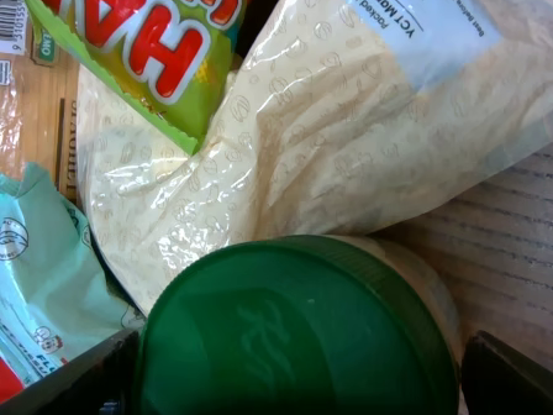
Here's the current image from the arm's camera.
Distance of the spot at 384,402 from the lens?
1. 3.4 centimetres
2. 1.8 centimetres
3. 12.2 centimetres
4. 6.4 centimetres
4.
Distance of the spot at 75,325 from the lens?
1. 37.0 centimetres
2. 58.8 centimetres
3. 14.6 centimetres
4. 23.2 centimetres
3.
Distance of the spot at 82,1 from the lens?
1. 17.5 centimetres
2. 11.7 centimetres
2.
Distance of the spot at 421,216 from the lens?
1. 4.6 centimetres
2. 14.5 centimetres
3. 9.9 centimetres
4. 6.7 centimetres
2.
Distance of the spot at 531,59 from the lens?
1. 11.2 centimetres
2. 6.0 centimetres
1.
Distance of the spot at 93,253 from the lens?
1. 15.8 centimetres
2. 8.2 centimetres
1.
